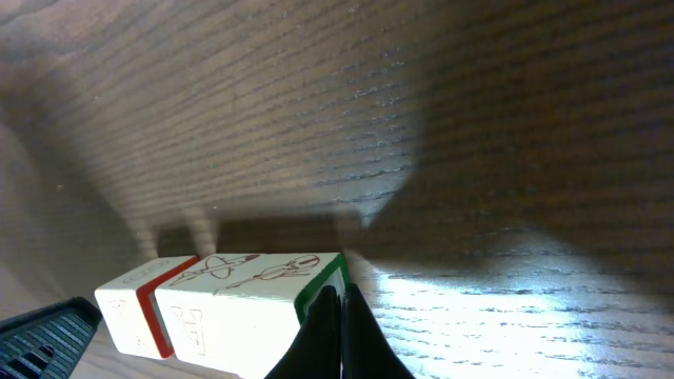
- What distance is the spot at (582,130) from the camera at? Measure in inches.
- 2.9 inches.
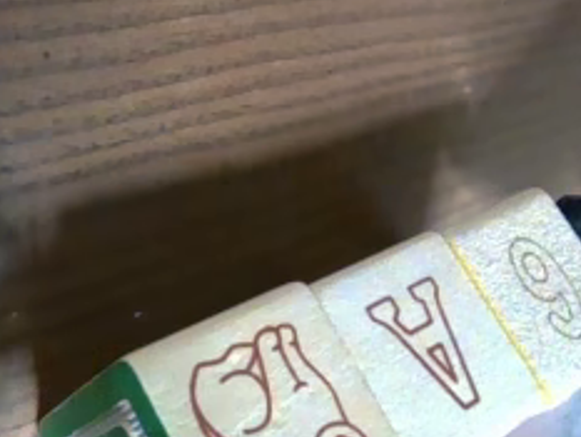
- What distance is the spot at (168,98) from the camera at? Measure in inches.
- 4.2 inches.
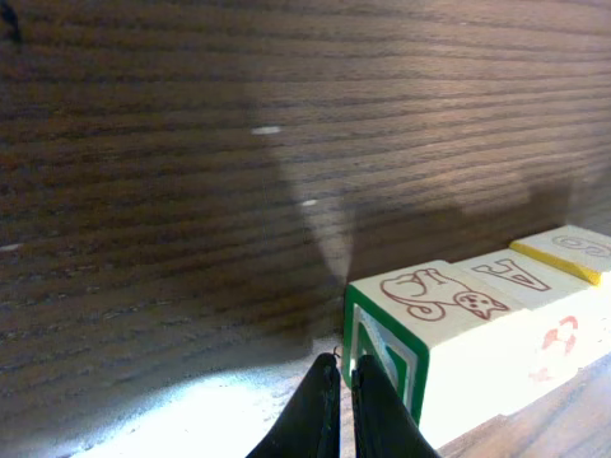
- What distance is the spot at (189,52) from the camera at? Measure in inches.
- 2.7 inches.
